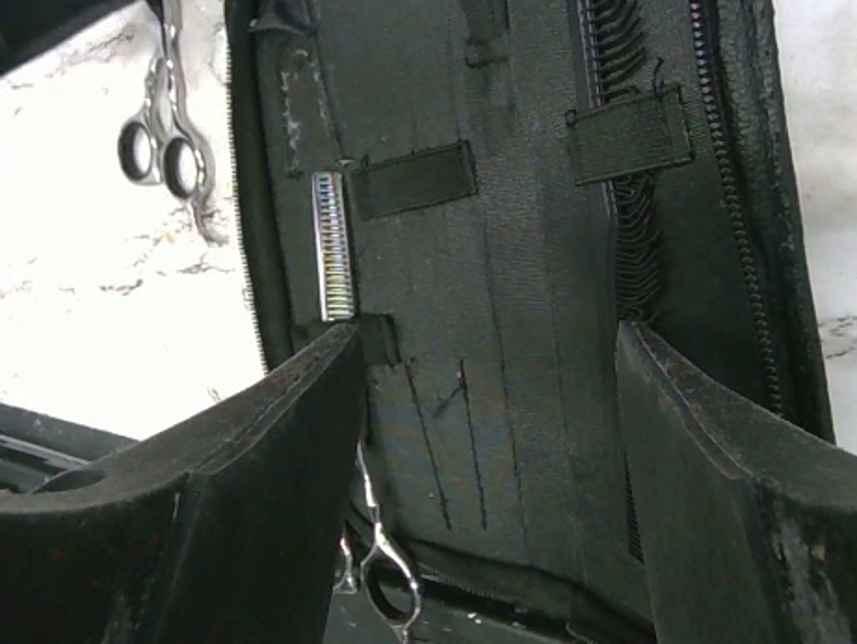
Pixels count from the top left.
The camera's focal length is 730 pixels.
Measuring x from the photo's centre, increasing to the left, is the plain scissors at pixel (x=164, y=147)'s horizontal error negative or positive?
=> Positive.
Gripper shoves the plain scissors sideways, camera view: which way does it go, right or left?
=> Left.
